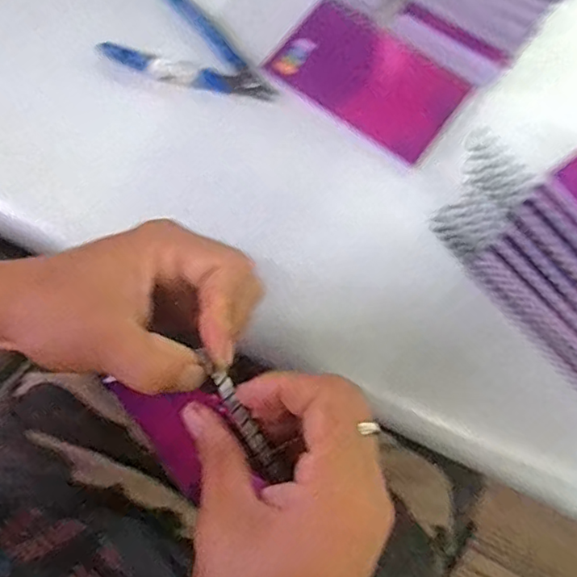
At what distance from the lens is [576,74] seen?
383mm

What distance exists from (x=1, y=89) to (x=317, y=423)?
343 millimetres

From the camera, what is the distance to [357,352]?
1.148 feet

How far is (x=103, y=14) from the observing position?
0.401m

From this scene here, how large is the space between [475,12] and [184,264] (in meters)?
0.264

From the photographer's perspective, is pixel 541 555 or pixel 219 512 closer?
pixel 219 512

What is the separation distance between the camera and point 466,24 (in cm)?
36.5

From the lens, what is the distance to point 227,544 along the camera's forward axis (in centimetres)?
19.7

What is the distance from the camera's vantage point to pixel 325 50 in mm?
396

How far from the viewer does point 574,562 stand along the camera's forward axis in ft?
2.997

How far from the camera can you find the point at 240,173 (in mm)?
378

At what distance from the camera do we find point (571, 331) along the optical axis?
0.302 metres

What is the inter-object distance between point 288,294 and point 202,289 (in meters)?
0.133

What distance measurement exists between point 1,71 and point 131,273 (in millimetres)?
263

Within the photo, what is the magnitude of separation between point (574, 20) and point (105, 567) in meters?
0.451

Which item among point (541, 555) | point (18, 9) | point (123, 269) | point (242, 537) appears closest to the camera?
point (242, 537)

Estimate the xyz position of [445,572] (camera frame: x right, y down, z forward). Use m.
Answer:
(0.132, 0.238, 0.481)

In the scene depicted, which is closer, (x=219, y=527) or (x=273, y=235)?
(x=219, y=527)

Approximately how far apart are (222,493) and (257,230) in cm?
19.1

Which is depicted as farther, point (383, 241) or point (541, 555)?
point (541, 555)

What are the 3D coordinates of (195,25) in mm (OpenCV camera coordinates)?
(-67, -190, 402)

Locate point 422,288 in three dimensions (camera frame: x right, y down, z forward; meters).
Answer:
(0.083, 0.000, 0.351)

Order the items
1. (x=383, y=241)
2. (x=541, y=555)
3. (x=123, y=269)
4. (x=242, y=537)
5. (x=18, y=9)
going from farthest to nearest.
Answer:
(x=541, y=555) → (x=18, y=9) → (x=383, y=241) → (x=123, y=269) → (x=242, y=537)
